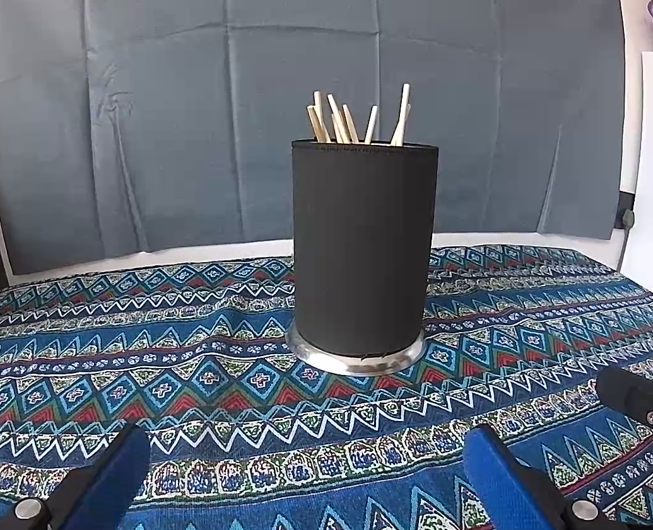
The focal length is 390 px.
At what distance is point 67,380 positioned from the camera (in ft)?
0.816

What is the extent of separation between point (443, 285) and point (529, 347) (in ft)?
0.464

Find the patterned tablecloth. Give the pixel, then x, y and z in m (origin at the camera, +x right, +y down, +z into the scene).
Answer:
[243, 476], at (-0.045, 0.114, 0.186)

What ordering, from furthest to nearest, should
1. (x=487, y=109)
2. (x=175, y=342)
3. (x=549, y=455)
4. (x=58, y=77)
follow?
(x=487, y=109) > (x=58, y=77) > (x=175, y=342) > (x=549, y=455)

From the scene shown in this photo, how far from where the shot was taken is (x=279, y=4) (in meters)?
0.441

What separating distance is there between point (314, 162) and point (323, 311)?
0.104 metres

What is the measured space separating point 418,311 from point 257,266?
0.231 meters

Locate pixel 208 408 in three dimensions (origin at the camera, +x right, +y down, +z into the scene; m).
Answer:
(-0.076, 0.091, 0.230)

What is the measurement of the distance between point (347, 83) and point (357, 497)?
495 millimetres

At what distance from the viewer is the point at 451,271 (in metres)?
0.493

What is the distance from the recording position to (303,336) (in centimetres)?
30.2

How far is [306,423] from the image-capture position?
228mm

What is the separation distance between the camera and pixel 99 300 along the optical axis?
15.31 inches

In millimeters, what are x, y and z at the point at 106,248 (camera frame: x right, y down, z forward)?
(-317, -33, 502)

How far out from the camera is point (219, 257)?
21.01 inches

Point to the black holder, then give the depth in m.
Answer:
(361, 249), 0.254 m

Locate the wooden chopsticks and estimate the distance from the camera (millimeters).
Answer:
(350, 125), 314 millimeters

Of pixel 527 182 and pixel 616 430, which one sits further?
pixel 527 182

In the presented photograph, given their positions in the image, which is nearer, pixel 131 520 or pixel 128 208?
pixel 131 520

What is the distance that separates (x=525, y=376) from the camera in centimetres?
27.0

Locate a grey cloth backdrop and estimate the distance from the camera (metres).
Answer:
[306,66], 0.479 metres
